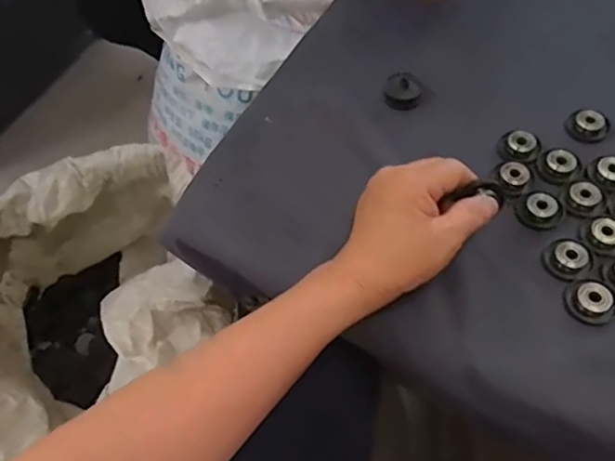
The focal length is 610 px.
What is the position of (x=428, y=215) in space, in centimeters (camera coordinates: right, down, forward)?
(7.6, -1.0, 38.4)

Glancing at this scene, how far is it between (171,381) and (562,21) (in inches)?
20.69

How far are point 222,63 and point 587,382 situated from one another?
556 mm

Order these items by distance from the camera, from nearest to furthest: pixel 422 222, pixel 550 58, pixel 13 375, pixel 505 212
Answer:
pixel 422 222 < pixel 505 212 < pixel 550 58 < pixel 13 375

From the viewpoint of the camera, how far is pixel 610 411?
372 mm

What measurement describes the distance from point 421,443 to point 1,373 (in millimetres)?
517

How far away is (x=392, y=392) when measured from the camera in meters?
0.823

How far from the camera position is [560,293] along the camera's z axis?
1.373ft

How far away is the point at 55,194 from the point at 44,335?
1.142 feet

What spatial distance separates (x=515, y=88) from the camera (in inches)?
22.63

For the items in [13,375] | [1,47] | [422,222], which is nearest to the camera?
[422,222]

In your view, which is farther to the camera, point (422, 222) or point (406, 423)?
point (406, 423)

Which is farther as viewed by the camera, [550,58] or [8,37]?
[8,37]

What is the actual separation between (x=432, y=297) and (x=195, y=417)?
0.587 feet

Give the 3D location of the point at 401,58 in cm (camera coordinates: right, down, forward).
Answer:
(8.8, -16.0, 56.8)

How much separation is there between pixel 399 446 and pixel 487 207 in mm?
520

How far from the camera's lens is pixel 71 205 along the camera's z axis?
0.682 meters

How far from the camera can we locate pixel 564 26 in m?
0.615

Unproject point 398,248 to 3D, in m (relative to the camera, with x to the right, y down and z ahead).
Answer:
(0.056, 0.011, 0.376)

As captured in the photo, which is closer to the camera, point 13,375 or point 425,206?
point 425,206

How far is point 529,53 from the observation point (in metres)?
0.596

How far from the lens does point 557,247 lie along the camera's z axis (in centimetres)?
43.1

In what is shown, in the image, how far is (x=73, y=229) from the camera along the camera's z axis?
86.5 centimetres
